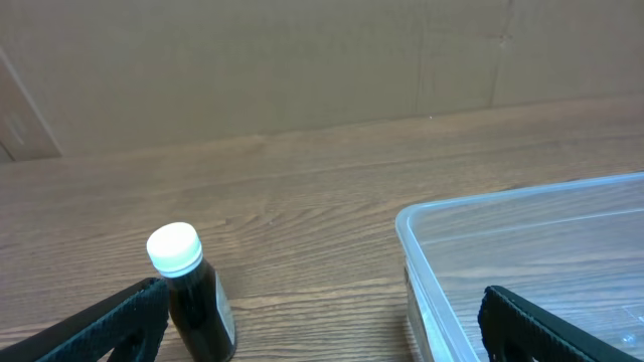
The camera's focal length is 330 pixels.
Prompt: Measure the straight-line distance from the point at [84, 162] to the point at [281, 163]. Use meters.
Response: 0.367 m

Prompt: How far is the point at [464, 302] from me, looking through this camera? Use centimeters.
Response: 27.0 cm

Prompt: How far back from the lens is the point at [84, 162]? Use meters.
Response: 0.576 m

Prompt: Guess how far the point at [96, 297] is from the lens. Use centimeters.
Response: 30.9 cm

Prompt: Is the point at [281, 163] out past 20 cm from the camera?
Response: yes

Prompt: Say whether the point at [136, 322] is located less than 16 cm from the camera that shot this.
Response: yes

